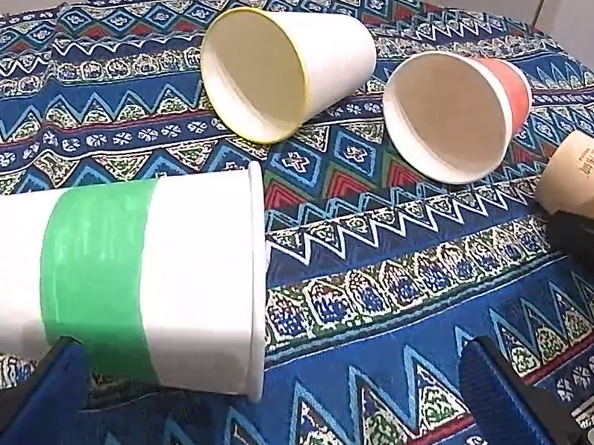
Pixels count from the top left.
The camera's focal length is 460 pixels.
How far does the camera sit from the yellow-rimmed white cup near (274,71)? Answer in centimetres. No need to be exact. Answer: 23
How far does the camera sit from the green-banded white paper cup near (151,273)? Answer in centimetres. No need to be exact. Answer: 11
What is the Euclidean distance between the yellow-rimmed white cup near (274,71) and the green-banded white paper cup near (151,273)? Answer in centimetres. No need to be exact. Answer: 15
